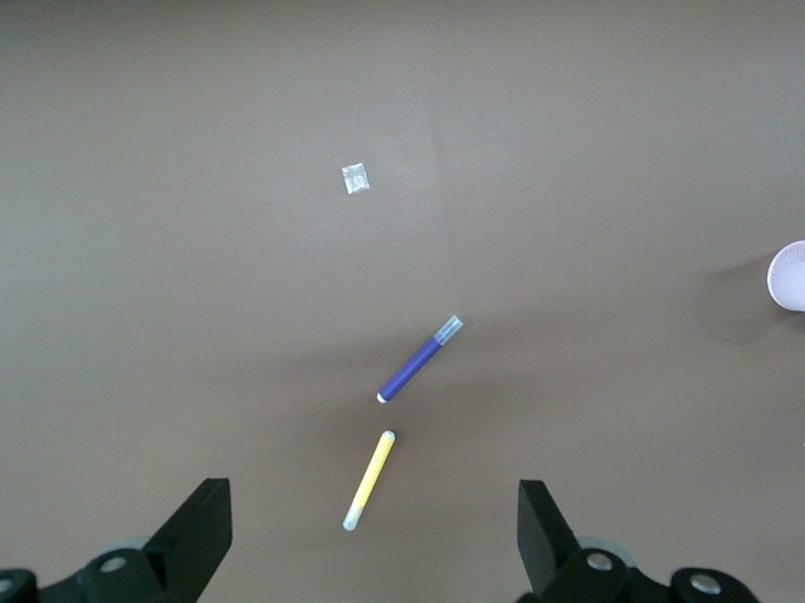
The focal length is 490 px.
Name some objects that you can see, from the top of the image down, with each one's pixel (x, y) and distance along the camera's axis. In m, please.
clear tape piece: [355, 176], 0.540 m
blue marker: [437, 342], 0.560 m
yellow marker: [386, 441], 0.574 m

